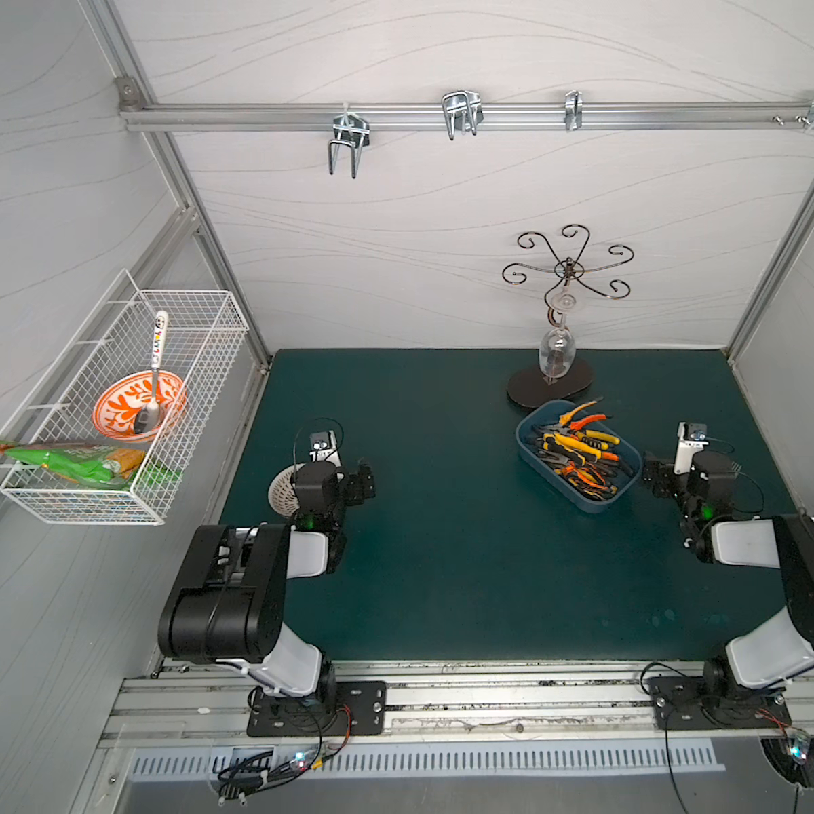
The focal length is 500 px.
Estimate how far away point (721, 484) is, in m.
0.737
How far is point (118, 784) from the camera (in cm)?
69.1
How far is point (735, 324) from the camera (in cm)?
123.1
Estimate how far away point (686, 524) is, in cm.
76.8
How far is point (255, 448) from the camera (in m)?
1.072
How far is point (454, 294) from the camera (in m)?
1.143
